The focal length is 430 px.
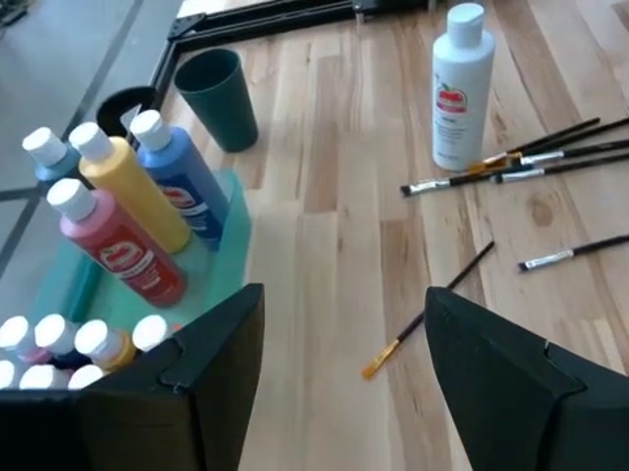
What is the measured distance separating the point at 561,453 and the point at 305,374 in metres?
0.323

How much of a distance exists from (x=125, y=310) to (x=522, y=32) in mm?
595

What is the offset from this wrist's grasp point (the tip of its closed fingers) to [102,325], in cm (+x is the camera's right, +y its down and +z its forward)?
(-17.0, 4.8, 20.9)

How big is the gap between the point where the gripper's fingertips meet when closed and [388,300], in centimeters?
28.6

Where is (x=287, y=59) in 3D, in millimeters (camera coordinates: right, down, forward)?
(-41, -266, 641)

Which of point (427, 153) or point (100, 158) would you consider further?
point (427, 153)

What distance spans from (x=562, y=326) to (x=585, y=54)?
0.356 meters

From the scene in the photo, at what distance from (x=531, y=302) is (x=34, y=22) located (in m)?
3.991

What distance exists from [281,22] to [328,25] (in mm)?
76

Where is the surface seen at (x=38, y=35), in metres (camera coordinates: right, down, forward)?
(-1.992, -1.443, 3.018)

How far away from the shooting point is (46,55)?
2815 millimetres

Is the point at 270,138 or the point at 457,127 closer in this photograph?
the point at 457,127

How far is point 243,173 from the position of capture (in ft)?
1.718

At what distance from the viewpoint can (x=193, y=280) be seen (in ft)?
1.467

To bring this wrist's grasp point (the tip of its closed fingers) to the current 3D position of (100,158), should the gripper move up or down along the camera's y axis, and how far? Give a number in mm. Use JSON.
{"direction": "up", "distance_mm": 86}

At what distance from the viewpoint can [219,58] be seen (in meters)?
0.502

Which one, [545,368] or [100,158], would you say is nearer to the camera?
[545,368]

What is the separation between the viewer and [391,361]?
1.168 feet

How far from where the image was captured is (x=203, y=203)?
40.1cm

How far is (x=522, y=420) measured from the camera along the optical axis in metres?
0.067

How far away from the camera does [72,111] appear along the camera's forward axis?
2.333 metres

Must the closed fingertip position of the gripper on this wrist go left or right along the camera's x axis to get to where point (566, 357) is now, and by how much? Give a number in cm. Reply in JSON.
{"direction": "right", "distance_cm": 3.2}

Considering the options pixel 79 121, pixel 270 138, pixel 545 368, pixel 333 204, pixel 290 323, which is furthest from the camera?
pixel 79 121

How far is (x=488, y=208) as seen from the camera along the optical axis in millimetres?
418

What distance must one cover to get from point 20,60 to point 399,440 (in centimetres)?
353.9

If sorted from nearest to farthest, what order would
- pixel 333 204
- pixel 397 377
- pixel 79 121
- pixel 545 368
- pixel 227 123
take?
pixel 545 368 → pixel 397 377 → pixel 333 204 → pixel 227 123 → pixel 79 121

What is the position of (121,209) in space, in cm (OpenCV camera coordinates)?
(-15.9, -2.1, 34.6)
